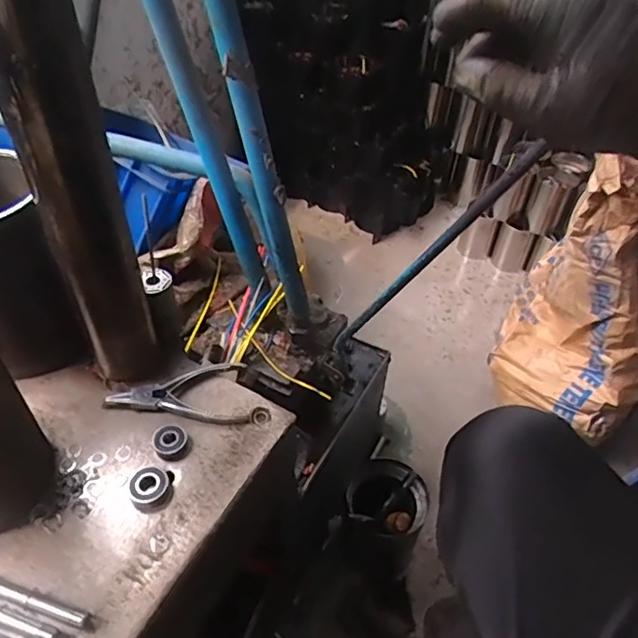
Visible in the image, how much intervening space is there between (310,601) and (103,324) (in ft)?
1.767

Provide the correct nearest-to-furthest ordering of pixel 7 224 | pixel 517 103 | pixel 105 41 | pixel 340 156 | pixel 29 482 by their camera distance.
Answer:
1. pixel 517 103
2. pixel 29 482
3. pixel 7 224
4. pixel 105 41
5. pixel 340 156

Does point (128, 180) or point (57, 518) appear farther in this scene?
point (128, 180)

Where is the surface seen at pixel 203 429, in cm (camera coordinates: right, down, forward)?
(-11.0, 10.5, 51.9)

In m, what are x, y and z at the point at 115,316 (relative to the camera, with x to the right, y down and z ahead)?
(-0.191, -0.002, 0.513)

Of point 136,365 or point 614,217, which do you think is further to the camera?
point 614,217

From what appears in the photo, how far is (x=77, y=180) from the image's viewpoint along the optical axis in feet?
1.338

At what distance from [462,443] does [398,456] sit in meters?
0.508

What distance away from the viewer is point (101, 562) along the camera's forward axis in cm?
43.2

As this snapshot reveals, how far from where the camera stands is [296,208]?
154.2cm

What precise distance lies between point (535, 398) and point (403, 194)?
624 mm

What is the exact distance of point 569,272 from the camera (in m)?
0.857

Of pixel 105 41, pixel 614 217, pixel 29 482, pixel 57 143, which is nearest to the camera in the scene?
pixel 57 143

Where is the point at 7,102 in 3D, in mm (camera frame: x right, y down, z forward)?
(-204, -142, 357)

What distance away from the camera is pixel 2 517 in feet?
1.424

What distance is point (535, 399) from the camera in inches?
38.06

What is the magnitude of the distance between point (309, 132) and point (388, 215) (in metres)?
0.304

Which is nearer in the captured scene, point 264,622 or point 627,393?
point 264,622

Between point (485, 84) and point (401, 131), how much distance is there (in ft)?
3.971

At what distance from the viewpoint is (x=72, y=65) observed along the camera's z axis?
36.5 centimetres

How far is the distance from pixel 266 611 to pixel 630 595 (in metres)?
0.506

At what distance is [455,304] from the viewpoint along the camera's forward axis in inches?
51.63

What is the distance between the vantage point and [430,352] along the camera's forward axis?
1210 mm
